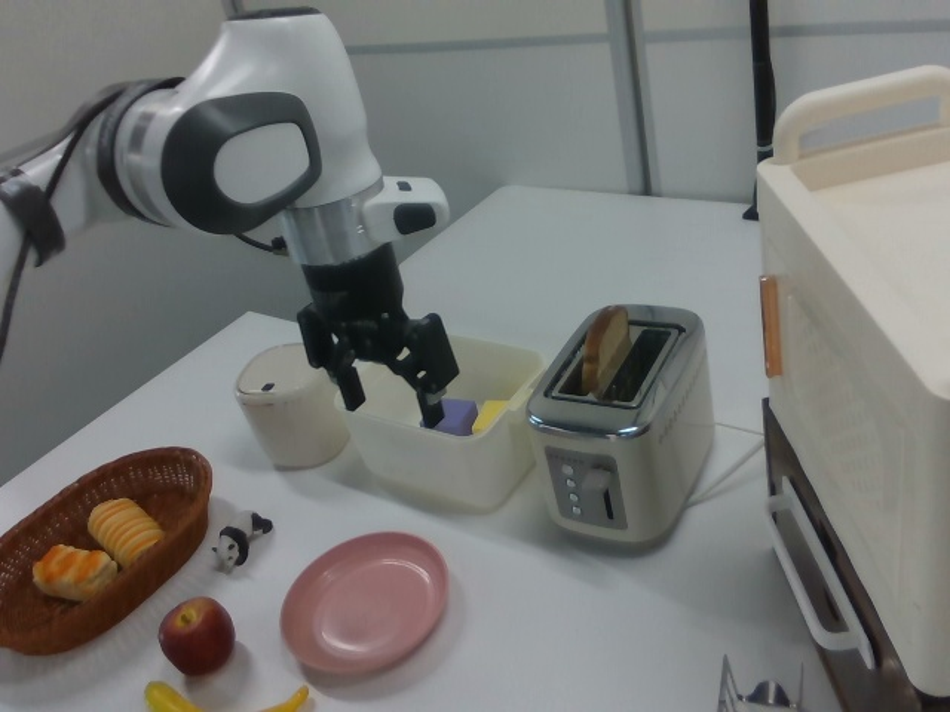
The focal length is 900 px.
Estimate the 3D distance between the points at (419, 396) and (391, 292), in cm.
9.4
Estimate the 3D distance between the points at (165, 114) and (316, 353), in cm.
27.5
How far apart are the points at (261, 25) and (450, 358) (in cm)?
28.9
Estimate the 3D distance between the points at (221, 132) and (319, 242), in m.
0.126
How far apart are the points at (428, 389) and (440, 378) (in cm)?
2.3
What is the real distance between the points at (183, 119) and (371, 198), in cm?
15.4
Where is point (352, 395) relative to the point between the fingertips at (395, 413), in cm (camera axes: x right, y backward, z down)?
-4.0, -1.5, -1.5
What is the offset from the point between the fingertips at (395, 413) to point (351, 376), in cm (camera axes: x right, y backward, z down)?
-4.1, -1.0, -3.3
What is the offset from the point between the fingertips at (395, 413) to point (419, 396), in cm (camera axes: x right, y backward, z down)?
2.4, 5.0, -1.7
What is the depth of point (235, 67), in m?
0.594
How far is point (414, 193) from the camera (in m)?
0.690
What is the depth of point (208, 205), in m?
0.581
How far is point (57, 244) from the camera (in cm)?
62.9
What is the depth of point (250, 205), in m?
0.591
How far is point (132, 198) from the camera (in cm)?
61.7
